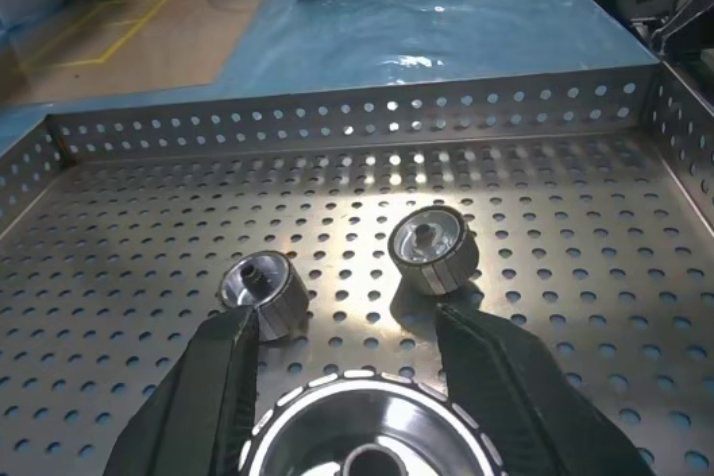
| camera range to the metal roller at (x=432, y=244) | 9 inches |
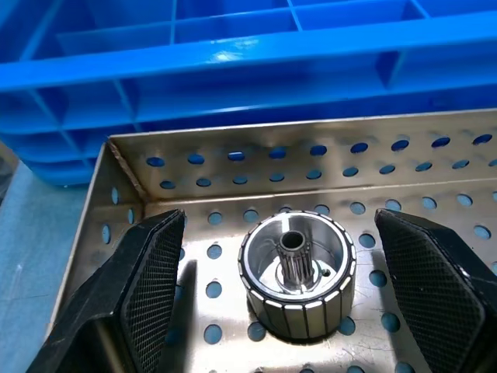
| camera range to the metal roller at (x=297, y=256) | 3 inches |
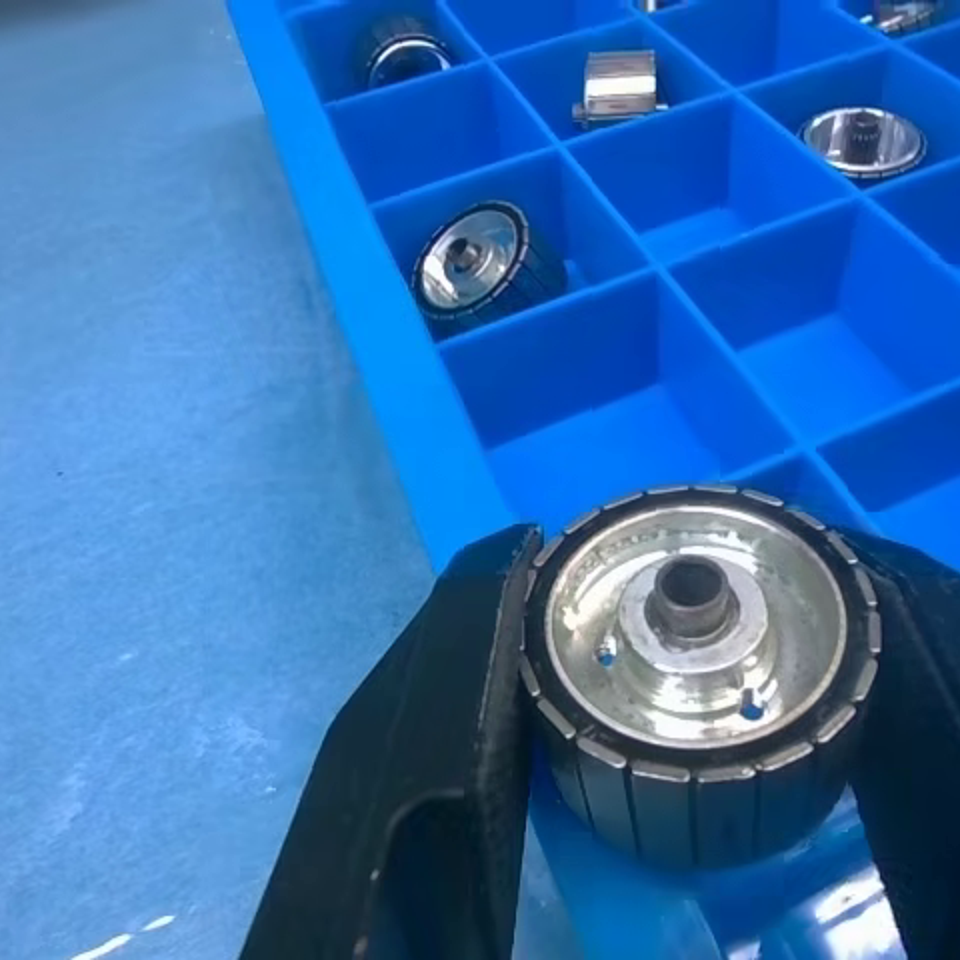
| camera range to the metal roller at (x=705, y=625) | 3 inches |
